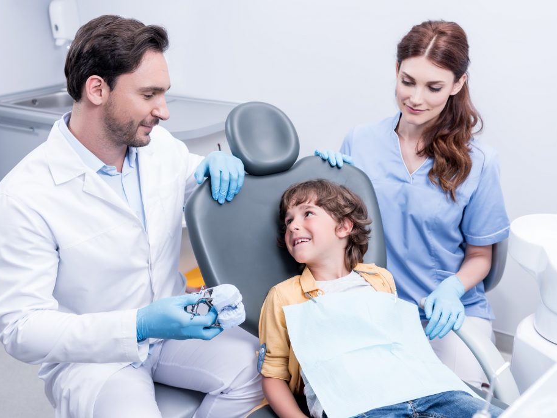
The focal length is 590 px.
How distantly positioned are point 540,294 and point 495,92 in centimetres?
96

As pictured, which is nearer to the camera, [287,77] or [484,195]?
[484,195]

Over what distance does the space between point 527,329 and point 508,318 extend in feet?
3.22

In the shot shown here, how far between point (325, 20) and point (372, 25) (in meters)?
0.20

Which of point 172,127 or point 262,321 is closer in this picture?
point 262,321

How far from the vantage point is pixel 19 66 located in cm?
282

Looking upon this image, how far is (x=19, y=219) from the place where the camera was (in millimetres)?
1177

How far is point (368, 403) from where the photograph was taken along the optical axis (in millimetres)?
1111

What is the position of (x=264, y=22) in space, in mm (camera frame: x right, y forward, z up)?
(-59, 2406, 763)

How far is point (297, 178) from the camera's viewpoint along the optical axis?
147 cm

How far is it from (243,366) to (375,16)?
1.40 m

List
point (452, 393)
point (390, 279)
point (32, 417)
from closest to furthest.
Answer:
point (452, 393) < point (390, 279) < point (32, 417)

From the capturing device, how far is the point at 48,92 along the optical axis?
9.51ft

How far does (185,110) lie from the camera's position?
2575 millimetres

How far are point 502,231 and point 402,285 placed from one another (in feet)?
1.00

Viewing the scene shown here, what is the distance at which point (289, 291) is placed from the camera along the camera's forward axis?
1305 mm

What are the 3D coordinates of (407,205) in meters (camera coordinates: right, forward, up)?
(0.35, 1.59, 0.01)

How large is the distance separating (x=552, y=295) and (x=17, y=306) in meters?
1.07

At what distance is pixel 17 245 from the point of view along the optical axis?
1167mm

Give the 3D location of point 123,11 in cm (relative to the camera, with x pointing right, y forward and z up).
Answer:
(-73, 279, 94)

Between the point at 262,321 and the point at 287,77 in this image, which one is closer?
the point at 262,321

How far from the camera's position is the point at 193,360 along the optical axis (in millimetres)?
1320

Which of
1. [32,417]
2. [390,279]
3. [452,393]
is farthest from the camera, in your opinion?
[32,417]
